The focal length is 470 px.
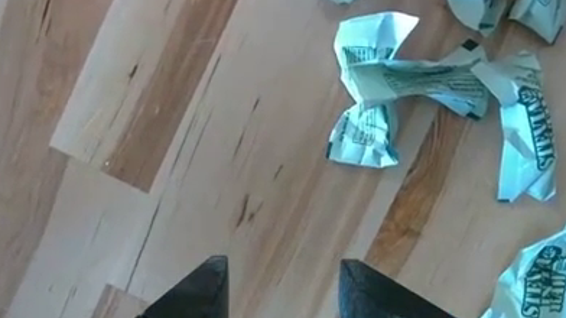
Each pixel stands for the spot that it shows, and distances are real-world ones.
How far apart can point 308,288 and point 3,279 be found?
0.396ft

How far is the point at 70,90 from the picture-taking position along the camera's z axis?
0.18 meters

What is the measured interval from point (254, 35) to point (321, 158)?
53mm

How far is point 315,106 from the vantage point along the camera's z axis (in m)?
0.18

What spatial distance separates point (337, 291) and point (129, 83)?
4.44 inches

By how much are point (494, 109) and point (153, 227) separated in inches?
5.37

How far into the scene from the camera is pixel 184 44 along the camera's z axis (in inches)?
7.06

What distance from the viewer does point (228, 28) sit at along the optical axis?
18.0cm

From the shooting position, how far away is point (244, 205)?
0.18 m

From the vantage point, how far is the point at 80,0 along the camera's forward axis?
17.8 centimetres

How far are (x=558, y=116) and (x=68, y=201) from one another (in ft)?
0.62

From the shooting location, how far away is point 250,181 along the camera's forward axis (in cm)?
17.9

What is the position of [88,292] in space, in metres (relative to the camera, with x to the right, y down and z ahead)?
(-0.076, 0.052, 0.175)

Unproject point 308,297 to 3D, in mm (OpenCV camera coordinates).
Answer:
(10, 53, 178)

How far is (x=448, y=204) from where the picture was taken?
181 mm

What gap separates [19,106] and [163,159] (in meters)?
0.06

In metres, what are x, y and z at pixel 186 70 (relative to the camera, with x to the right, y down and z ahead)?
(-0.037, -0.033, 0.179)

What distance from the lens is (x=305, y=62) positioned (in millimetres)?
181
